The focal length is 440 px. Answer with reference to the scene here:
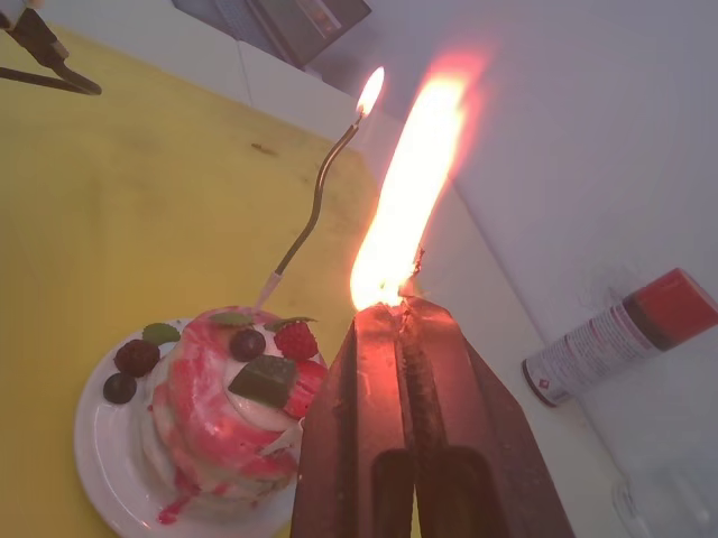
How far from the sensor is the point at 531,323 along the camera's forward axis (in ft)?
2.23

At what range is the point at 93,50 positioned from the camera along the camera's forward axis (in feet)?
1.34

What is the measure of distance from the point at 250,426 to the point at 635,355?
49.6 centimetres

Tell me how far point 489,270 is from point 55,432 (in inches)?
24.37

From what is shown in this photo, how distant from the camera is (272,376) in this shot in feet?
0.56

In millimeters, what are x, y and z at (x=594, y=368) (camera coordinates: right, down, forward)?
(283, 124, 525)

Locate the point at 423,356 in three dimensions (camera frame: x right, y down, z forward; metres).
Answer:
(0.011, 0.015, 0.073)

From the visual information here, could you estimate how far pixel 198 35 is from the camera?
0.57 m

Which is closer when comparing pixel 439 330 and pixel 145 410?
pixel 439 330

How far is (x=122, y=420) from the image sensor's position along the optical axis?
0.20m

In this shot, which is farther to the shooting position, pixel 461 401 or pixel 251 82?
pixel 251 82

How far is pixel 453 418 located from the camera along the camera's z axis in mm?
62

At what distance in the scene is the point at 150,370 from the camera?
0.21m

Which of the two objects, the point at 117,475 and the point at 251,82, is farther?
the point at 251,82

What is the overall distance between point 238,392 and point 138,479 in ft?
0.23

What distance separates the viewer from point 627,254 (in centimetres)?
61.1

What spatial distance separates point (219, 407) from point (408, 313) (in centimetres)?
11.7

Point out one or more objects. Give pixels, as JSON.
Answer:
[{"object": "burning match", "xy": [407, 275]}]
